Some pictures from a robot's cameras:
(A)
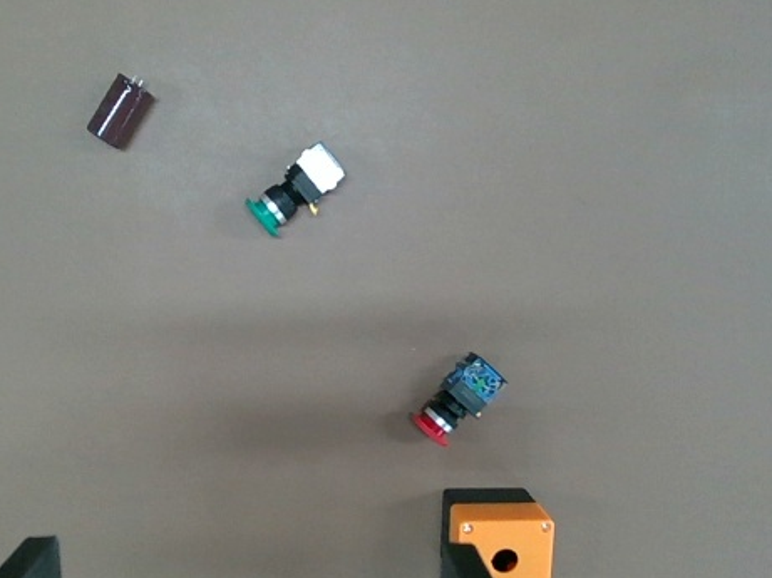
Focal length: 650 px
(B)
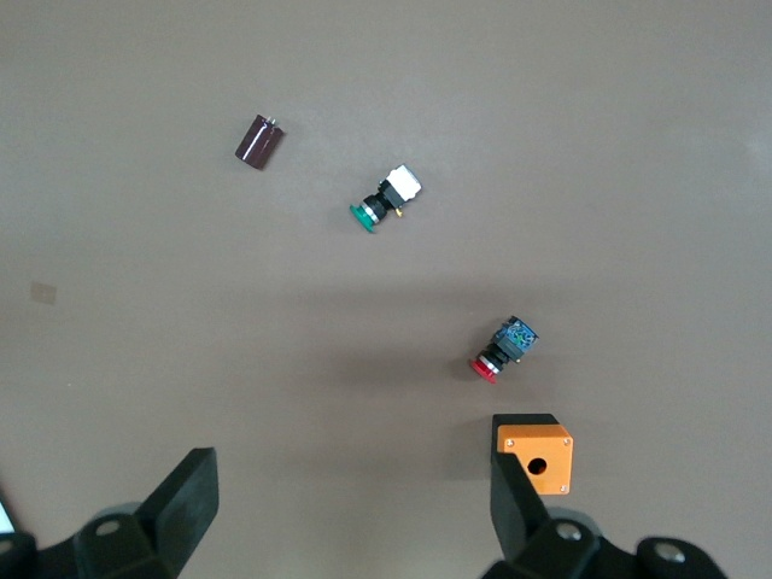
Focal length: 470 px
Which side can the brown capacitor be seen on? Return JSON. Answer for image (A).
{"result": "left"}
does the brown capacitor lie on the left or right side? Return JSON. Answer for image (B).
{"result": "left"}
